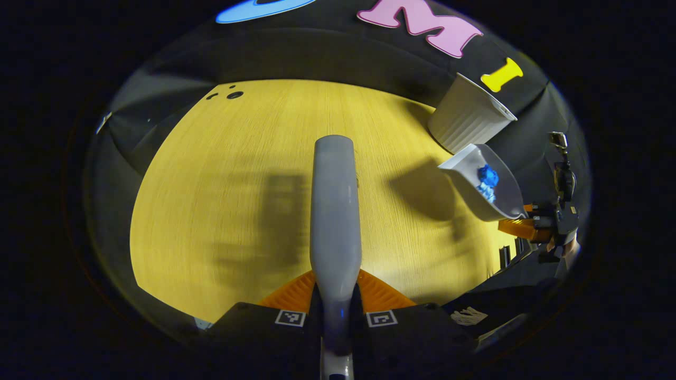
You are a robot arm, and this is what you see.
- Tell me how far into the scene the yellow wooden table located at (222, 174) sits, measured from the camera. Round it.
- Approx. 21 centimeters.
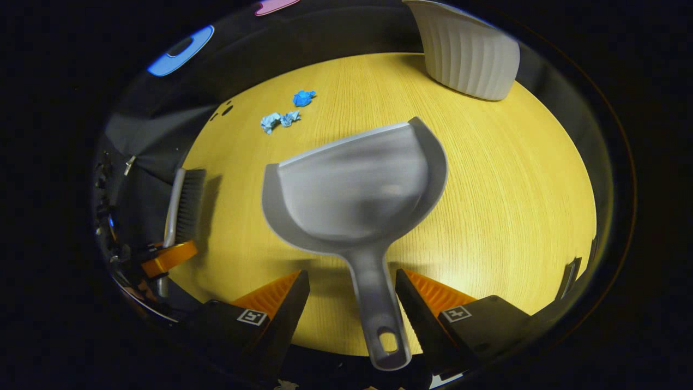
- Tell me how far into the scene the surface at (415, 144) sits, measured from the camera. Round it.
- Approx. 18 centimeters.
